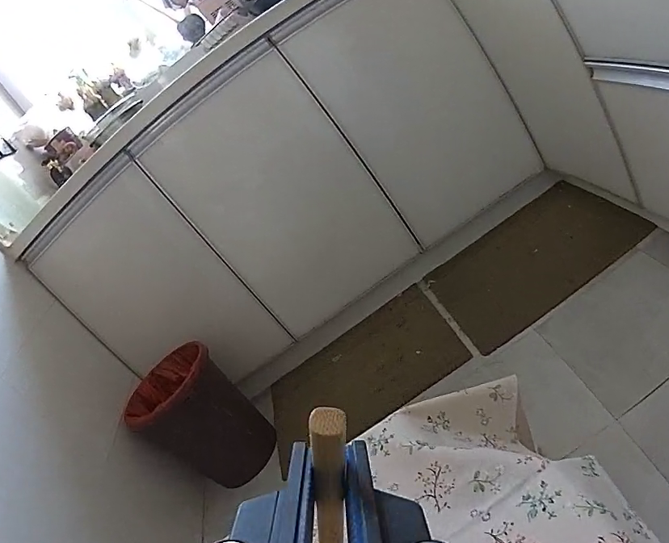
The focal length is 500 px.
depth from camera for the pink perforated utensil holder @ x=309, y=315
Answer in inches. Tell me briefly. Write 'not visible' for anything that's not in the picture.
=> not visible
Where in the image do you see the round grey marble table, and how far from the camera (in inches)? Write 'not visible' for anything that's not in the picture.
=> not visible
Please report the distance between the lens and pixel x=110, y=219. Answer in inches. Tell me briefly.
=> Along the camera's viewing axis, pixel x=110, y=219 is 42.9 inches out.
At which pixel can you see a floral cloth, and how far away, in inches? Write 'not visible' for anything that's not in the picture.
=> x=541, y=530, 14.4 inches
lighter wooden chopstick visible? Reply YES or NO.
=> YES
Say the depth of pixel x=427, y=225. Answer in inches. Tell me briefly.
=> The depth of pixel x=427, y=225 is 48.5 inches.
